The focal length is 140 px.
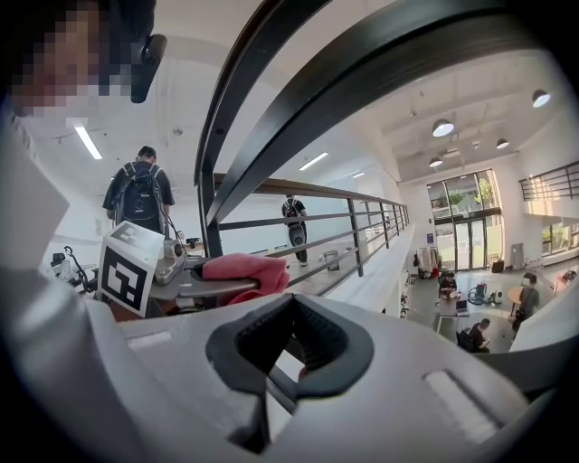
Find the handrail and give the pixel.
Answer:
[362,81]

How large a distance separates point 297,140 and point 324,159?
4497 mm

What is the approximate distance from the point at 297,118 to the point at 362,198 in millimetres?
1643

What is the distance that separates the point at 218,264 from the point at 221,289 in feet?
0.120

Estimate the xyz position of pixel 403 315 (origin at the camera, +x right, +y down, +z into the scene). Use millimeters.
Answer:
(2677, 2135, 2488)

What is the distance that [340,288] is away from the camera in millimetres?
1180

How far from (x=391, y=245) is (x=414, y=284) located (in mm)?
4393

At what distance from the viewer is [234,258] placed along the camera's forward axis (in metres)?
0.175

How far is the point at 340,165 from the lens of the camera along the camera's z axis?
4.303 m

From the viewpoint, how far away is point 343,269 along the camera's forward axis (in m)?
2.029

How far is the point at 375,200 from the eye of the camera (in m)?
1.858

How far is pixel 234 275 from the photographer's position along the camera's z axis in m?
0.164

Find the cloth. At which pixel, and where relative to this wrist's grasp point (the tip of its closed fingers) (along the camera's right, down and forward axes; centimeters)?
[243, 269], offset (-5.9, 0.0, 6.2)

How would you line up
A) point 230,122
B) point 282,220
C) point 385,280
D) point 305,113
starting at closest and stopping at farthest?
point 305,113 → point 230,122 → point 282,220 → point 385,280

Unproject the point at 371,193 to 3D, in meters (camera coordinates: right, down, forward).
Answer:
(2.486, -1.140, 3.989)

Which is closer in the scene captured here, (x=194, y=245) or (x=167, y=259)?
(x=167, y=259)

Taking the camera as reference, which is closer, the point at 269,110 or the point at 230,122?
the point at 269,110

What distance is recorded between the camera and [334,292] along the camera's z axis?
1.116m

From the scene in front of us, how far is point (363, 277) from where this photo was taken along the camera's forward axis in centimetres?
129.6
